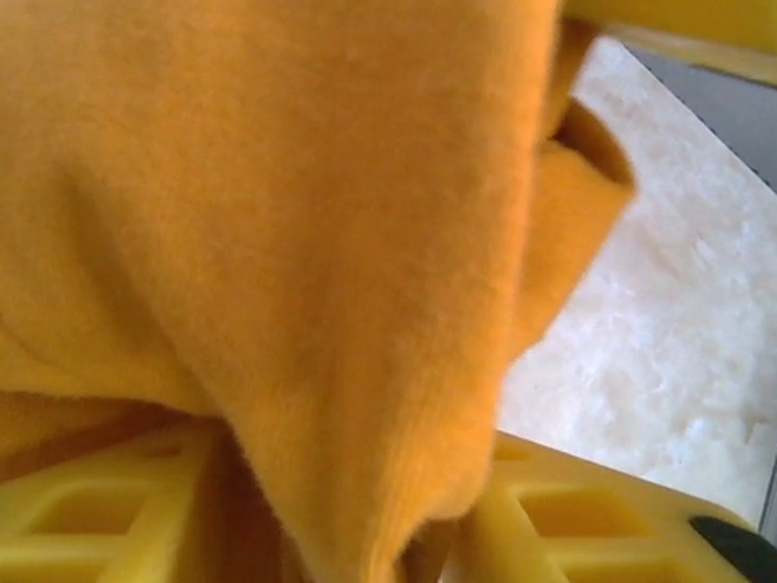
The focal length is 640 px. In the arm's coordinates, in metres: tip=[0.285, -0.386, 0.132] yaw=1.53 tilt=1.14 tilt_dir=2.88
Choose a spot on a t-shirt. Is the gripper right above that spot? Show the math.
T-shirt: pixel (226, 115)
Going straight down, the gripper lands at: (157, 556)
Offset right in the picture ≈ -0.033 m (as if seen from straight overhead; perspective puts the point's pixel right of the landing spot)
Offset up in the picture ≈ 0.015 m
Picture right, in the arm's axes = (cos(yaw), sin(yaw)) = (cos(1.53), sin(1.53)) = (0.041, 0.999)
Picture up, in the arm's axes = (-sin(yaw), cos(yaw)) = (-0.999, 0.041)
Move = offset right × picture right + offset up × picture up = -0.033 × (0.041, 0.999) + 0.015 × (-0.999, 0.041) = (-0.016, -0.032) m
Target = tip + move = (0.285, -0.386) + (-0.016, -0.032) = (0.269, -0.418) m
Length of the move = √((-0.016)² + (-0.032)²) = 0.036 m
Lined up (within 0.02 m)? 0.036 ≥ 0.02, so no
